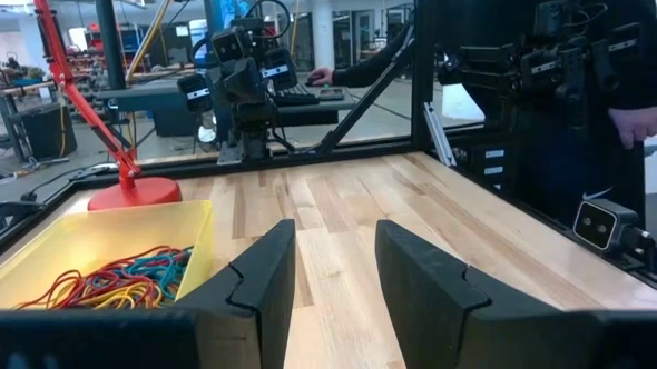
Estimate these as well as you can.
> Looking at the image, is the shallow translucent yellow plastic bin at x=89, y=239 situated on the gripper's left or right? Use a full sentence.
Horizontally, the shallow translucent yellow plastic bin is offset from the gripper to the left.
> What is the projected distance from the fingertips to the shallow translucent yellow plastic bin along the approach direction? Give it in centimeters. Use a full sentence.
Only counting the approach direction, the shallow translucent yellow plastic bin is forward of the fingertip plane by 23.9 cm.
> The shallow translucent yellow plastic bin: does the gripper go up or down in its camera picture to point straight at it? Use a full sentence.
As shown by the wrist cam, the gripper reaches the shallow translucent yellow plastic bin in aim by moving down.
